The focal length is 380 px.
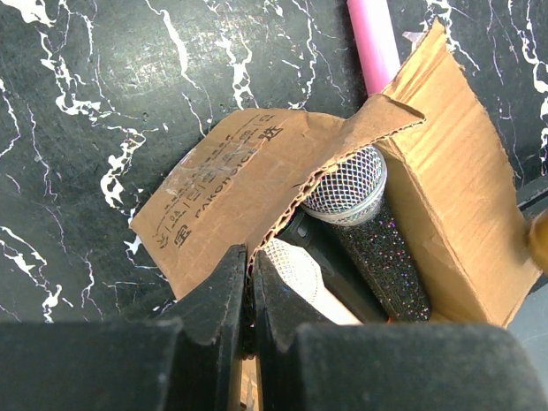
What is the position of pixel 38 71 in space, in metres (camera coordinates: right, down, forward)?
(-0.174, -0.100, 0.272)

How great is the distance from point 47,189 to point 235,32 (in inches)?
7.83

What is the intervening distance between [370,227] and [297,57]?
0.179m

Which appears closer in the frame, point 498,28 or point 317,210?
point 317,210

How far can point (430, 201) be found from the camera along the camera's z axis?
0.233 m

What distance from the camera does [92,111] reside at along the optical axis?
290 mm

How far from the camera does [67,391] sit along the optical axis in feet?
0.095

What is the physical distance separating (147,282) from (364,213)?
0.211 m

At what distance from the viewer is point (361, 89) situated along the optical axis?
372 millimetres

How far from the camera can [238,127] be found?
0.230m

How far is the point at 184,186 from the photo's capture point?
0.692ft

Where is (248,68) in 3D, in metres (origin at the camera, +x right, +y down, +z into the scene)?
(-0.022, -0.118, 0.329)

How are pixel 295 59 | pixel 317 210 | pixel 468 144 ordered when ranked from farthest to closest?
pixel 295 59, pixel 468 144, pixel 317 210

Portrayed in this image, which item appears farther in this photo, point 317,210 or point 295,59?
point 295,59

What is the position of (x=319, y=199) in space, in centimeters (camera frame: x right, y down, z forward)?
(2.3, -0.3, 20.0)

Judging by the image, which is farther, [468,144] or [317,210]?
[468,144]

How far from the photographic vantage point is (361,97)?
0.374 meters

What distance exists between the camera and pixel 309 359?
0.108ft

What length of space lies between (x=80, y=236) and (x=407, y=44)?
351mm

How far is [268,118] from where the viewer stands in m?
0.213

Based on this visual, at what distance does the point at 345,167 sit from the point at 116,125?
0.198 m

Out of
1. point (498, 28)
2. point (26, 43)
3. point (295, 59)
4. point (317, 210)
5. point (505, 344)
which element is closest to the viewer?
point (505, 344)

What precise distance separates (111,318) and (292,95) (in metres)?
0.255
